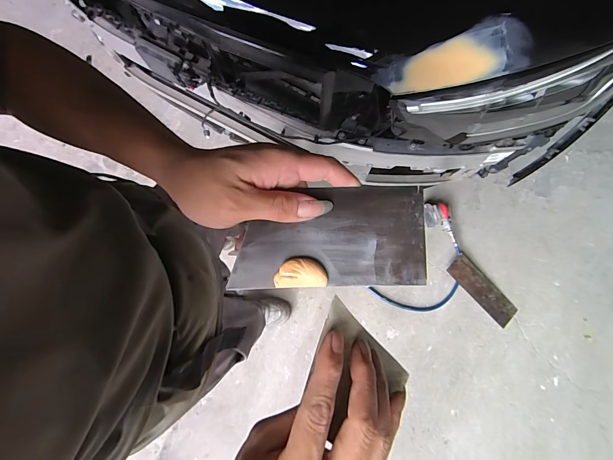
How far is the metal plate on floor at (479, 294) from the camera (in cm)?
132.6
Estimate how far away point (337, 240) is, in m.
0.24
